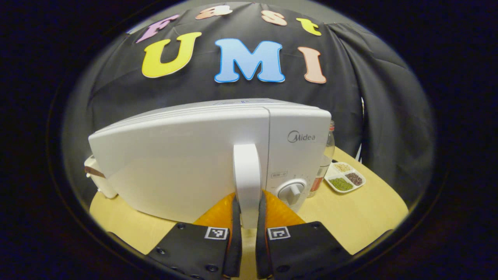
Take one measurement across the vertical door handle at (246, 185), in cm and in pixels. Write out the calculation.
True size: about 2.1 cm
Opposite edges: (235, 186), (261, 185)
Size in the image = sqrt((261 - 235)^2 + (186 - 185)^2) = 26 px
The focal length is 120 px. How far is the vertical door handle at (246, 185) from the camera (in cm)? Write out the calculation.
Distance = focal length * true size / size in the image = 120 * 2.1 / 26 = 9.7 cm
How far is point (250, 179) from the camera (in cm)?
9.5
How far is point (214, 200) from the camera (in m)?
0.143
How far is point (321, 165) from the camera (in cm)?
22.0
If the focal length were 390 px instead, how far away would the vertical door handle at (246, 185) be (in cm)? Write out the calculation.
Distance = focal length * true size / size in the image = 390 * 2.1 / 26 = 31.5 cm
